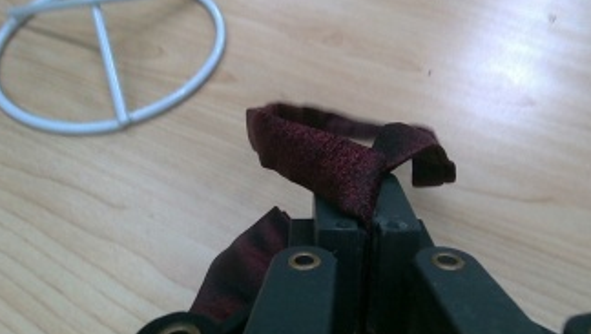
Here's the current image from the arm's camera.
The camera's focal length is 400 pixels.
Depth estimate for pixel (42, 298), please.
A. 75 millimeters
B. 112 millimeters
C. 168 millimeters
C.
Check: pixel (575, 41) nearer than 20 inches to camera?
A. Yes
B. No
A.
